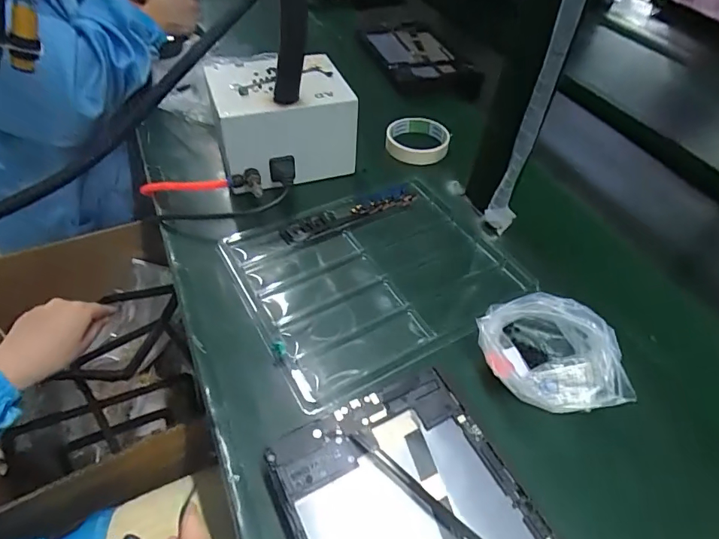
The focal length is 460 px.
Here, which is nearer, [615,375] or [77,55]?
[615,375]

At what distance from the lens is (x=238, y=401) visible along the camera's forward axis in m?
0.38

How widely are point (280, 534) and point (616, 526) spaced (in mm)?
467

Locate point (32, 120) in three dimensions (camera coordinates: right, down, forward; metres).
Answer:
(-0.459, -0.209, 0.639)

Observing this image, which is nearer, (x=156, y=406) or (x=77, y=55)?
(x=77, y=55)

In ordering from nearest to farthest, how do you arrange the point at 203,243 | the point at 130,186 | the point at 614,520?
the point at 203,243, the point at 614,520, the point at 130,186

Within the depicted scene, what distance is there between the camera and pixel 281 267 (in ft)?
1.58

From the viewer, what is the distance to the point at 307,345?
41.8 cm

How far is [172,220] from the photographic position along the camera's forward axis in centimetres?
51.9

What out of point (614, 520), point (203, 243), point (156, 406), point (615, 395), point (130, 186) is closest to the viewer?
point (615, 395)

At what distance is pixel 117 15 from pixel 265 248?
18.59 inches

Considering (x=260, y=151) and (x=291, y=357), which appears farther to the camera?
(x=260, y=151)

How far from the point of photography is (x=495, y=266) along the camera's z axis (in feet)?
1.61

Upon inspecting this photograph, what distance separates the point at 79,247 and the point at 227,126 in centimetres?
44.2

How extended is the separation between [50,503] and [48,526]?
28mm

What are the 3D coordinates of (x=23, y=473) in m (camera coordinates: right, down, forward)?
(-0.441, 0.267, 0.598)

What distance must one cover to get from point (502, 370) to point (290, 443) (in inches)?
7.20

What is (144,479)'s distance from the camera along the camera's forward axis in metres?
0.55

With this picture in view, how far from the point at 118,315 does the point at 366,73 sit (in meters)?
0.62

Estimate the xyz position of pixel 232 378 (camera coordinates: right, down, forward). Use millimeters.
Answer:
(-110, 94, 394)

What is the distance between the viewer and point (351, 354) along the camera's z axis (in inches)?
16.32

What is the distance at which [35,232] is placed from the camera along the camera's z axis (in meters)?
0.80

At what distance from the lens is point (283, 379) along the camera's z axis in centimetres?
39.0
